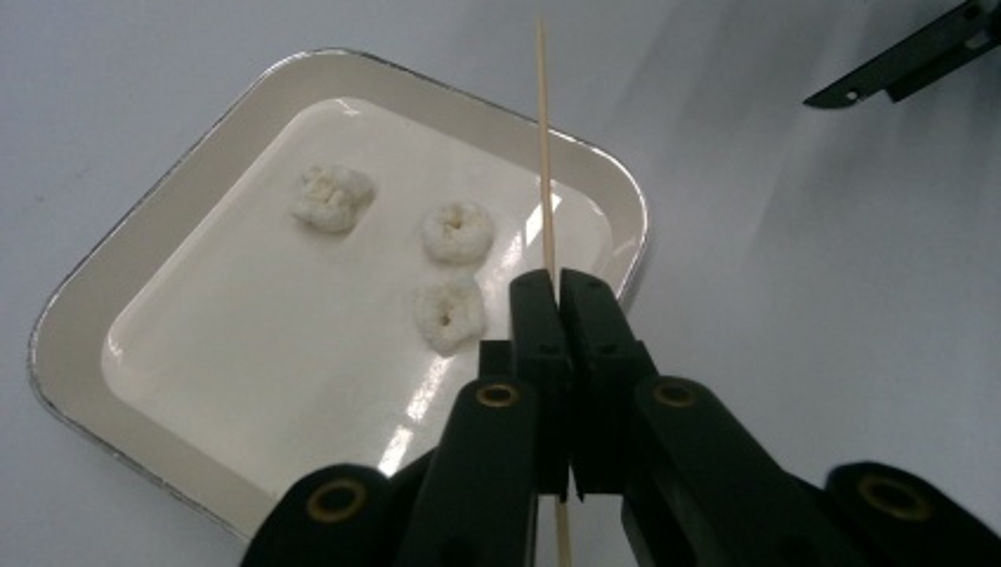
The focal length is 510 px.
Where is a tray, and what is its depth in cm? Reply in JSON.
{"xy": [234, 360], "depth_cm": 16.1}
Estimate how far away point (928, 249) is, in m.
0.178
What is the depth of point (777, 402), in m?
0.157
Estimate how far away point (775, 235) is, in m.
0.181
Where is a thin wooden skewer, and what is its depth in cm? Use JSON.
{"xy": [539, 27], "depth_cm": 21.9}
